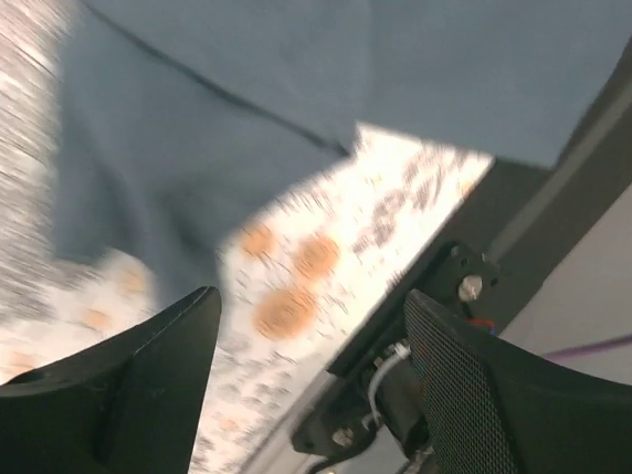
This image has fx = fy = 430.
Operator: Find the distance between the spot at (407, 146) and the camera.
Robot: 9.4in
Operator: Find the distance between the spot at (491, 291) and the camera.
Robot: 12.6in
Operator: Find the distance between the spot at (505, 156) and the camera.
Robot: 10.5in
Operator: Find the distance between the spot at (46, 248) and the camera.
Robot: 7.7in
